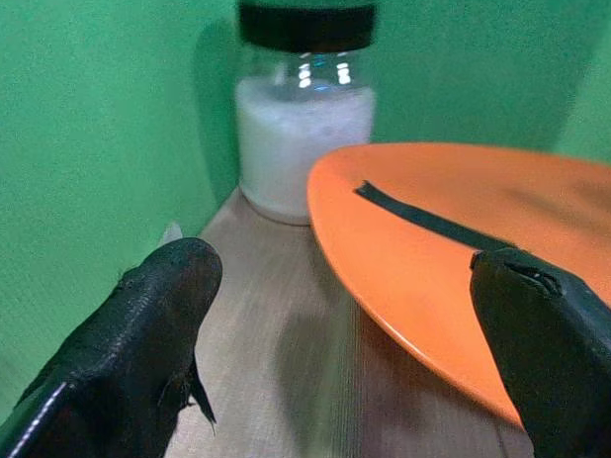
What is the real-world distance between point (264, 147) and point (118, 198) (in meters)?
0.11

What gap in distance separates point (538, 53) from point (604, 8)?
49 millimetres

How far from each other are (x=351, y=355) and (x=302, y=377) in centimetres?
3.1

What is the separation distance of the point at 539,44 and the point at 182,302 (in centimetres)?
36.4

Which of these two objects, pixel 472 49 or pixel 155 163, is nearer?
pixel 155 163

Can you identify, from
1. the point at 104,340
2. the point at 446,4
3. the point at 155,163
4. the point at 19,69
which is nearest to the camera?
the point at 104,340

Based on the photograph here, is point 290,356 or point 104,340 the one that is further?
point 290,356

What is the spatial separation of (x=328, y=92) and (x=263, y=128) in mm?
52

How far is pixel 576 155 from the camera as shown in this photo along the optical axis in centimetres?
37.4

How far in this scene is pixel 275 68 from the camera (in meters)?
0.27

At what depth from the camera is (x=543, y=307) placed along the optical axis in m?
0.07

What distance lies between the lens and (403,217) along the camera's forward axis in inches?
8.58

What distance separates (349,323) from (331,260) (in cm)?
9.2

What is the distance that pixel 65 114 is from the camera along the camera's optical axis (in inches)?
7.53

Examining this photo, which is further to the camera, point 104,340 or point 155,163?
point 155,163

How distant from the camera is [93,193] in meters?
0.21

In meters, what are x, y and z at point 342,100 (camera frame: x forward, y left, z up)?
(0.290, -0.027, 0.093)

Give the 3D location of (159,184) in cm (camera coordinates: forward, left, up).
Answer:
(26.5, 9.6, 2.9)

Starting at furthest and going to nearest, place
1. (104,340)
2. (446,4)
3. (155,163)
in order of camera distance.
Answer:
(446,4) > (155,163) > (104,340)

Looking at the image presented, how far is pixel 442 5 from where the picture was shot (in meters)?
0.32

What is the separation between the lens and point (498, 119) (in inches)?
14.29

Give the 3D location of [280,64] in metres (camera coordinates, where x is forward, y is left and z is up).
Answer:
(0.263, 0.016, 0.108)

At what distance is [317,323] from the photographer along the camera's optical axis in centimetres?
24.6
